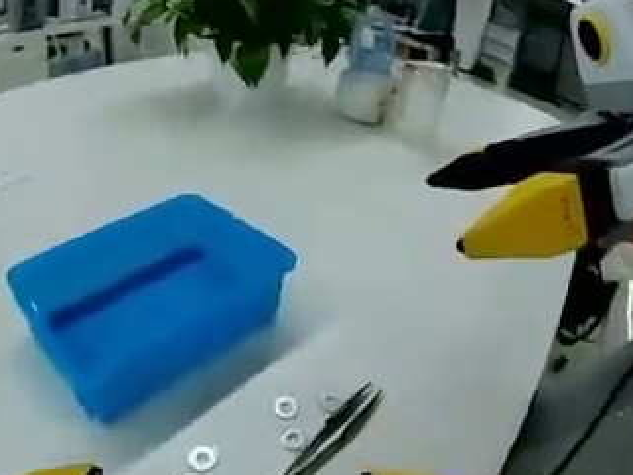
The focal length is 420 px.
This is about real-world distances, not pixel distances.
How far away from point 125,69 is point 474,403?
1028 mm

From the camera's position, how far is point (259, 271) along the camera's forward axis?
1.007 ft

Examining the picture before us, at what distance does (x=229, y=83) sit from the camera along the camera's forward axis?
70.3 centimetres

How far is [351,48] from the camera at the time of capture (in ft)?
2.21

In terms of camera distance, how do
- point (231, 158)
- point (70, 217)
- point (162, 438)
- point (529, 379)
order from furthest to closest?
point (231, 158), point (70, 217), point (529, 379), point (162, 438)

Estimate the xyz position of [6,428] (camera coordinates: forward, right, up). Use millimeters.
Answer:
(181, -183, -116)

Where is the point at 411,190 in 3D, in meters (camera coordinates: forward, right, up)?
(0.532, 0.124, 0.061)

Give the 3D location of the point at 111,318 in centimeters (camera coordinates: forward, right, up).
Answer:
(27.0, -14.7, -5.8)

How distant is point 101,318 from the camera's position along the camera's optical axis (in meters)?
0.27

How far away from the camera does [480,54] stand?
5035 millimetres

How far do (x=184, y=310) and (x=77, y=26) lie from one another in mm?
2770

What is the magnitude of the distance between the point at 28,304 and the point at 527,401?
35.7 cm

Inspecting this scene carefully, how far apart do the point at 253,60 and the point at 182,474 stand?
1.866ft

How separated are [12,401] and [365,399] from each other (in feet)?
0.76

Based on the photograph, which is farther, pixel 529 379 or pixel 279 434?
pixel 529 379

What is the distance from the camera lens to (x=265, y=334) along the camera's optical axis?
0.29 meters

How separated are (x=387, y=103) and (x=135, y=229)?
53.4cm

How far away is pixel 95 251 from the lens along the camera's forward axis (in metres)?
0.27

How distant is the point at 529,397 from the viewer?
279 millimetres

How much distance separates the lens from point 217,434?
21.9cm

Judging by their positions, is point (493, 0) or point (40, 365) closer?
point (40, 365)

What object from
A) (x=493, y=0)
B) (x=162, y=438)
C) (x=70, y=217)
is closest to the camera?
(x=162, y=438)
